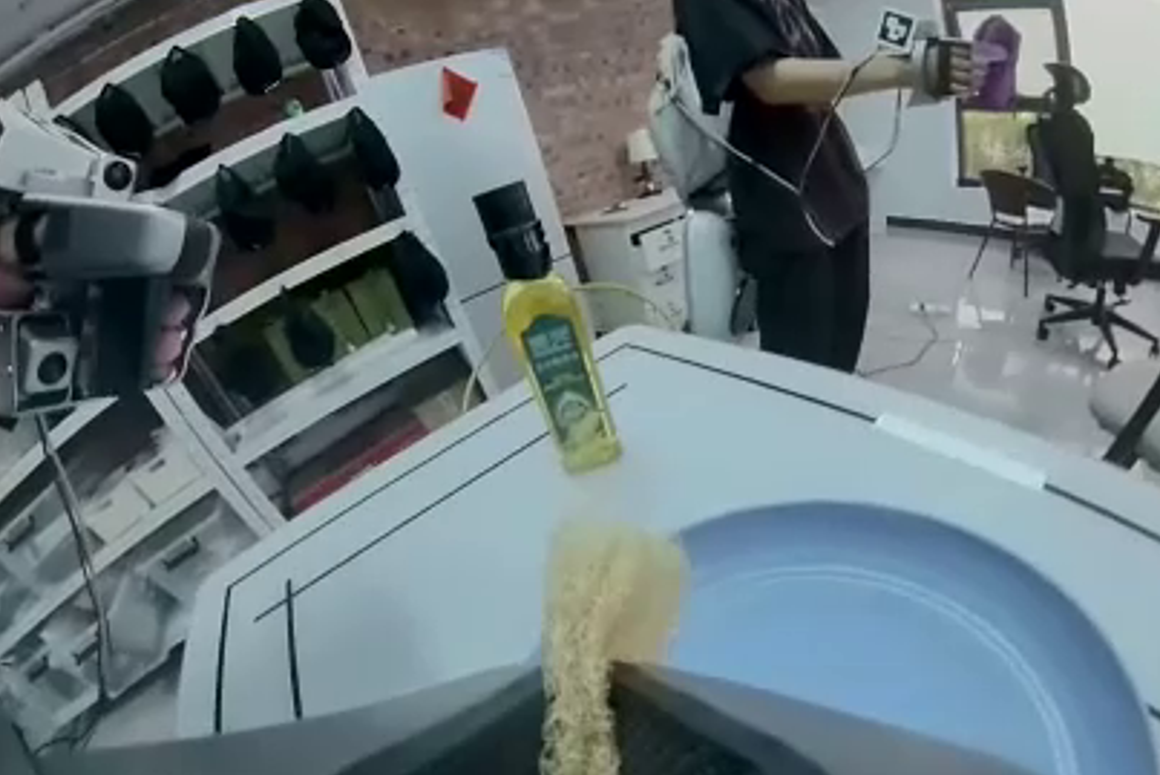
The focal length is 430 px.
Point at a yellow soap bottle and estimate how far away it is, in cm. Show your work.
Pixel: (545, 326)
Opposite edges: (509, 344), (583, 311)
Apparent span = sqrt((583 - 509)**2 + (344 - 311)**2) = 81 px
Real span ~ 5.2 cm
Distance = focal length * real span / apparent span = 430 * 5.2 / 81 = 27.6 cm
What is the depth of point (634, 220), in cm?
184.5
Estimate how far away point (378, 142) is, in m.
1.08
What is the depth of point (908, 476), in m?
0.24
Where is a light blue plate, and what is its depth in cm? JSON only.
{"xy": [905, 620], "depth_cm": 16.4}
